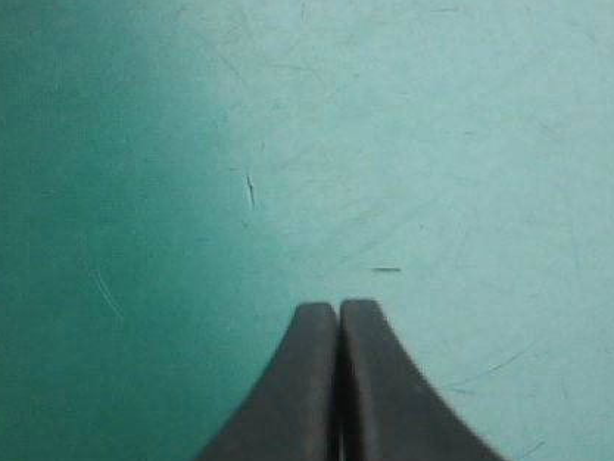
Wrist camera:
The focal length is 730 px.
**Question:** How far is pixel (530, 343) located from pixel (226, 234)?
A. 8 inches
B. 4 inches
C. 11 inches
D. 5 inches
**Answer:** B. 4 inches

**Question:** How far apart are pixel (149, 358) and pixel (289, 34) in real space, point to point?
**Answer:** 4 inches

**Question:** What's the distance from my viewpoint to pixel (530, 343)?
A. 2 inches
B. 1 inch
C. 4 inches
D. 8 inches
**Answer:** D. 8 inches

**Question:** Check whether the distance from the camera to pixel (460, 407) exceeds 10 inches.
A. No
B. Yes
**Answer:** A. No

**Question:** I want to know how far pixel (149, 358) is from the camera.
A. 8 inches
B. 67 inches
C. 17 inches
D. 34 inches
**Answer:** A. 8 inches

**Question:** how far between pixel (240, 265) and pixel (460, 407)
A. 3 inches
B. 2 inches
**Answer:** A. 3 inches

